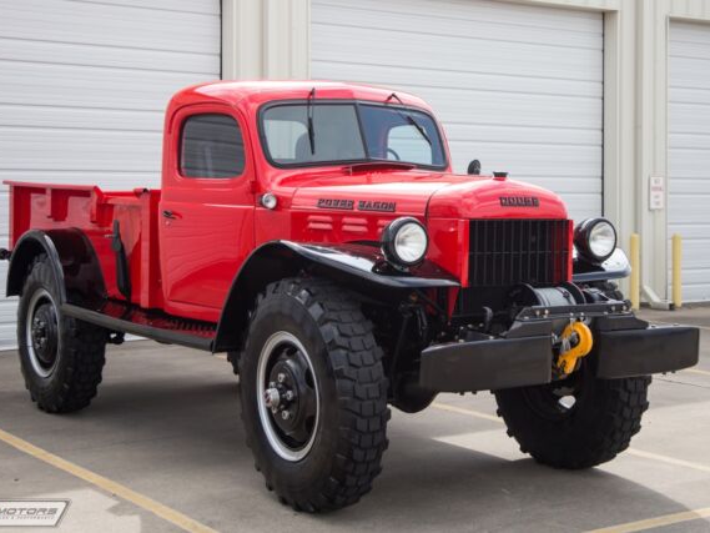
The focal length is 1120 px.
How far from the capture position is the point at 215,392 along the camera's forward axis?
26.9 feet

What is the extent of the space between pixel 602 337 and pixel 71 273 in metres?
3.78

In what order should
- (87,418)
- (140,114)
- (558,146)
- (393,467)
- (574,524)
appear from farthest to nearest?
(558,146), (140,114), (87,418), (393,467), (574,524)

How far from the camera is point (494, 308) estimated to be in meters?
5.47

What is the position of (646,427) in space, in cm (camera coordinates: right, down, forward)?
(181, 100, 695)

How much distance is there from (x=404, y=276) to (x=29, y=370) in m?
3.66

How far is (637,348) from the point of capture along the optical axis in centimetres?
511

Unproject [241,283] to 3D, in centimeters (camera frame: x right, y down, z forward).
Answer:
(-57, 9, 558)

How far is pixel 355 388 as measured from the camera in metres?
4.72

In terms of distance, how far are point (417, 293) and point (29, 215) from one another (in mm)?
3947

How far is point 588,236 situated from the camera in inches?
237

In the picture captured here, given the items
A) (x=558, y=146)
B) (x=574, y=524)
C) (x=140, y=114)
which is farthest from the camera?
(x=558, y=146)

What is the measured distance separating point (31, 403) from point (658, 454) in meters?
4.20

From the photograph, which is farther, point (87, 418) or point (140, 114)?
point (140, 114)

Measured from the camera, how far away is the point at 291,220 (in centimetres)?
587

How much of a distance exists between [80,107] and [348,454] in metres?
7.04

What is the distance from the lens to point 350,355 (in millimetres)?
4766

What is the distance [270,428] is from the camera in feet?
17.2

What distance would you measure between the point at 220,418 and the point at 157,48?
525 cm

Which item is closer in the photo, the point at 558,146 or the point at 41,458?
the point at 41,458

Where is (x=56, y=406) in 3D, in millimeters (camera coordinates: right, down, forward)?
(-1937, 908, 7260)

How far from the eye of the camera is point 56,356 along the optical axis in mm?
7362

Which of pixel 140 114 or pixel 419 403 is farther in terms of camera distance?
pixel 140 114
